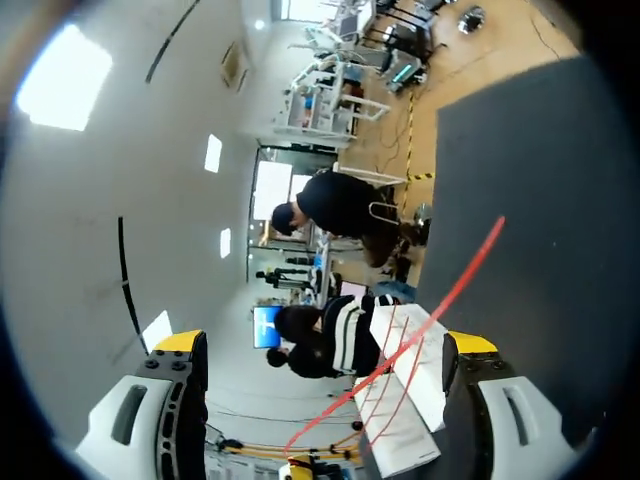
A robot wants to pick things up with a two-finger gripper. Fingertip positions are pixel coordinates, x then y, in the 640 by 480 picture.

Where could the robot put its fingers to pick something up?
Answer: [[496, 215], [521, 259]]

